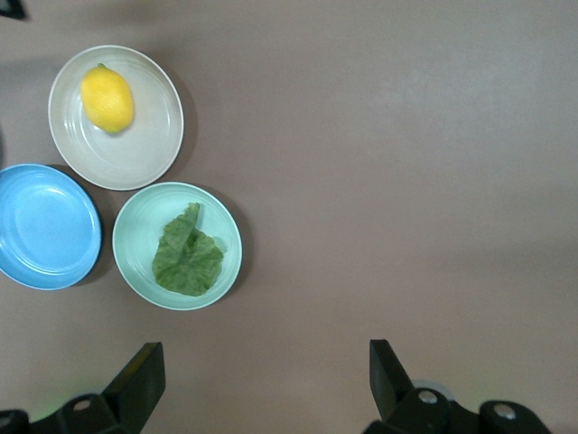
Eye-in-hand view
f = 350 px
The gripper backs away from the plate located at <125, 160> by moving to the right.
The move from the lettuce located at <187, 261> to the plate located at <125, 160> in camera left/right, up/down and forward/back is 89mm left, 152mm up and 15mm back.
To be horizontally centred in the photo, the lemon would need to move right.
